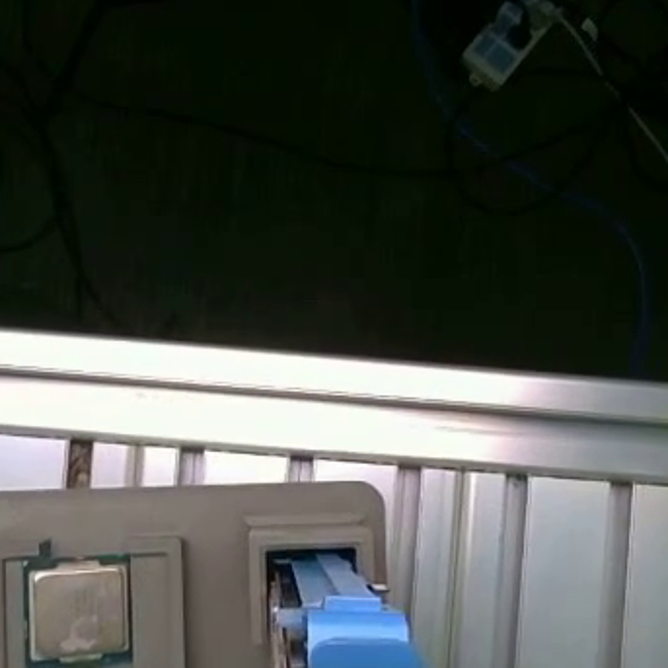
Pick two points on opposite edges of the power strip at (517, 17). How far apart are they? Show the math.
Actual span ≈ 7.2 cm
Opposite edges: (503, 5), (540, 37)
Span in pixels = √((540 - 503)² + (37 - 5)²) = 49 px
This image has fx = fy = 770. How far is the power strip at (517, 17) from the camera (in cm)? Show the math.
Depth = focal length · actual span / span in pixels = 770 · 7.2 / 49 = 113.1 cm
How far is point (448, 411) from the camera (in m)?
0.285
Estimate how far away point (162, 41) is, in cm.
111.8
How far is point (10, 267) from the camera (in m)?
1.109
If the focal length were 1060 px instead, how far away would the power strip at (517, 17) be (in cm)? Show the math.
Depth = focal length · actual span / span in pixels = 1060 · 7.2 / 49 = 155.8 cm
